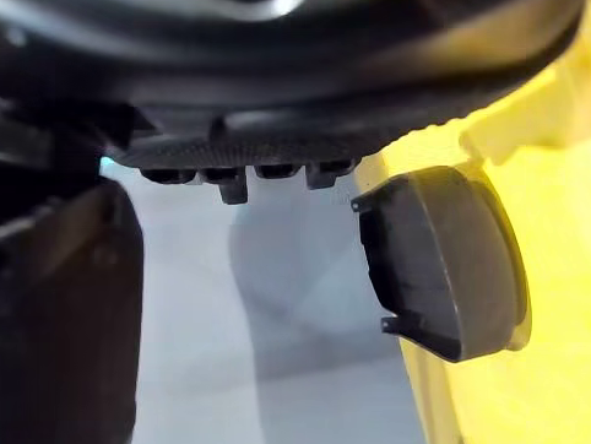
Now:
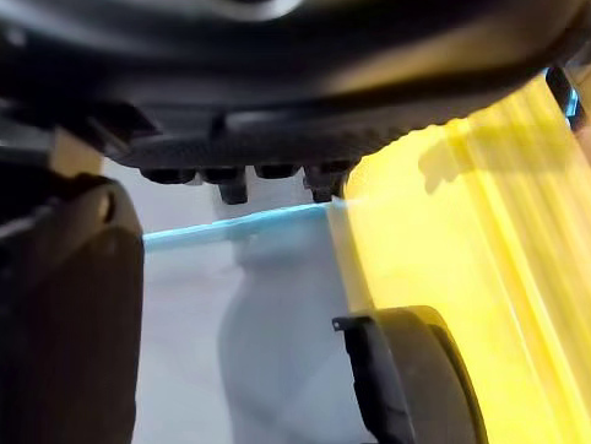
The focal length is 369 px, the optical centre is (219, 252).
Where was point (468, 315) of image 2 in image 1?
[517, 155]
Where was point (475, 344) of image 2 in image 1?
[521, 185]
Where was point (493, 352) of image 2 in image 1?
[545, 187]
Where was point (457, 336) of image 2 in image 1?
[499, 184]
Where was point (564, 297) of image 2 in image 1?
out of view
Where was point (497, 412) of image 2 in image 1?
[541, 253]
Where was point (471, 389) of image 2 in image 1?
[511, 236]
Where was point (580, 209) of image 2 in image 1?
out of view
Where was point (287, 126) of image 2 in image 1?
on the gripper
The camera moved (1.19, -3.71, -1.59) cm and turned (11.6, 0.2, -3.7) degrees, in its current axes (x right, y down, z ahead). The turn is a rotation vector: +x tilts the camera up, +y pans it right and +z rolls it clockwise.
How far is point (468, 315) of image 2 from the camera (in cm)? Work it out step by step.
Match in image 1: (517, 155)
Lens distortion: small
Corrected for the turn = (517, 155) rotated by (-11.6, -0.2, 3.7) degrees = (510, 251)
Shift in y = 251 - 315 = -64 px
Pixels from centre = 251 - 252 = -1 px
Depth = (focal length * move down - pixels from centre * move ahead) / shift = (369 * (-3.71) - (-1) * (-1.59)) / (-64) = (-1368.99 - 1.59) / (-64) = -1370.58 / (-64) = 21.4 cm
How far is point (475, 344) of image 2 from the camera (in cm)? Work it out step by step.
Match in image 1: (521, 185)
Lens distortion: small
Corrected for the turn = (521, 185) rotated by (-11.6, -0.2, 3.7) degrees = (517, 280)
Shift in y = 280 - 344 = -64 px
Pixels from centre = 280 - 252 = 28 px
Depth = (focal length * move down - pixels from centre * move ahead) / shift = (369 * (-3.71) - 28 * (-1.59)) / (-64) = (-1368.99 - (-44.52)) / (-64) = -1324.47 / (-64) = 20.7 cm
